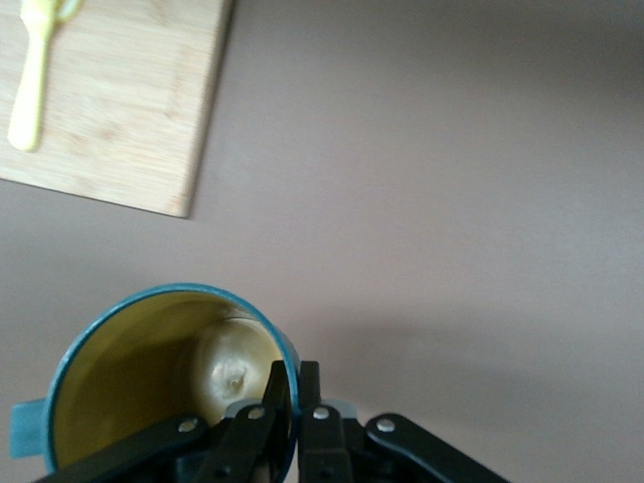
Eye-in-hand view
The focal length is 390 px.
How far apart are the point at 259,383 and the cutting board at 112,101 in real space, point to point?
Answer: ~31 cm.
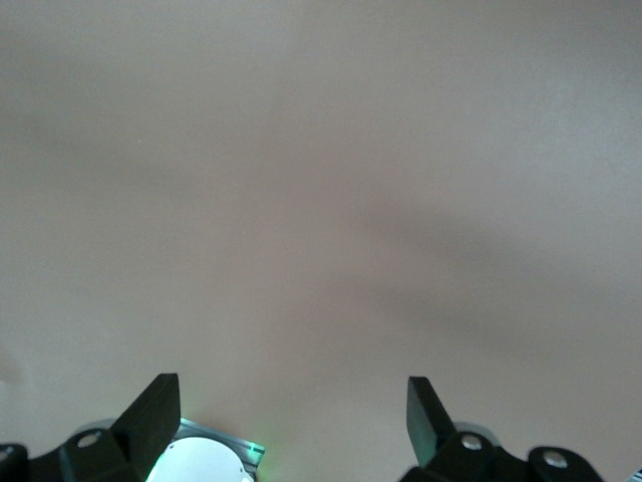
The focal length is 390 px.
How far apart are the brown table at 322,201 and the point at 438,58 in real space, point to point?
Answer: ~21 cm.
